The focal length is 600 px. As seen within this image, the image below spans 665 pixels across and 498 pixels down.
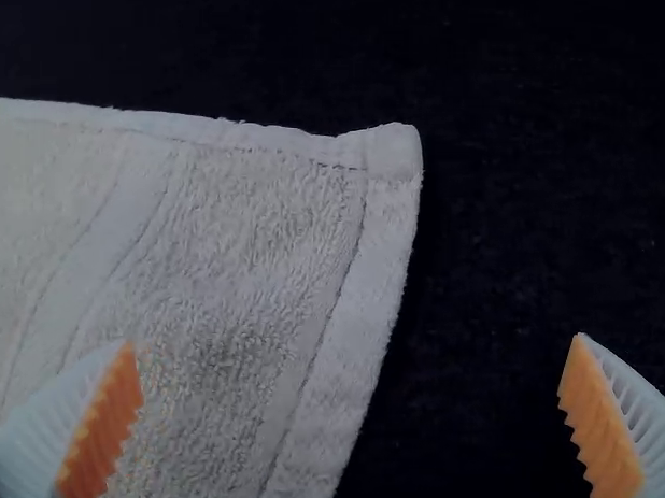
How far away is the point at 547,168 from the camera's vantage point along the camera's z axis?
13.0cm

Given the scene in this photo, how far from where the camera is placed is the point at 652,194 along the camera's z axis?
0.12 m

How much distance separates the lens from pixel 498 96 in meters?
0.14

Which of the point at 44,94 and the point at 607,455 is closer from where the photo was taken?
the point at 607,455

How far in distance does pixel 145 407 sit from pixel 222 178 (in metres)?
0.06

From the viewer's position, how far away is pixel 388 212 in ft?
0.43

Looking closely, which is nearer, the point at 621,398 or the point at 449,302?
the point at 621,398

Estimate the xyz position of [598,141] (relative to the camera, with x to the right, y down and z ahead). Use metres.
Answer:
(0.065, -0.027, 0.130)

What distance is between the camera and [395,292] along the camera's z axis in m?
0.12

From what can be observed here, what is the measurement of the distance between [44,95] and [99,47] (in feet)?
0.09

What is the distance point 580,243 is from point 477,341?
0.106 ft

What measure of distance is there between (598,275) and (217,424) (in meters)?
0.09

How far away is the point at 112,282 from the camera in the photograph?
13.9 centimetres

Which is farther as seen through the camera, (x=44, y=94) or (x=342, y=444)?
(x=44, y=94)

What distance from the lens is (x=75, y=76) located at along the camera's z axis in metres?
0.19

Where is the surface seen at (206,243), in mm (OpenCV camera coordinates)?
(-30, -1, 138)

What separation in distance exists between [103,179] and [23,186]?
0.04 meters

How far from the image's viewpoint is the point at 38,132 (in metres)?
0.18

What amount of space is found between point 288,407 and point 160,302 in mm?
40

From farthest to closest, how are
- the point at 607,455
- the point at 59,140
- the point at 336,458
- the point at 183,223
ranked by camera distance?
the point at 59,140 > the point at 183,223 > the point at 336,458 > the point at 607,455

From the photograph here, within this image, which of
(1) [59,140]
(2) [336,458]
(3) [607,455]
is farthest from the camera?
(1) [59,140]

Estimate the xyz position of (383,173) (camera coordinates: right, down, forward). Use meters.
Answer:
(0.012, -0.017, 0.134)

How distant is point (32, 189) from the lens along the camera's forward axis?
0.542ft
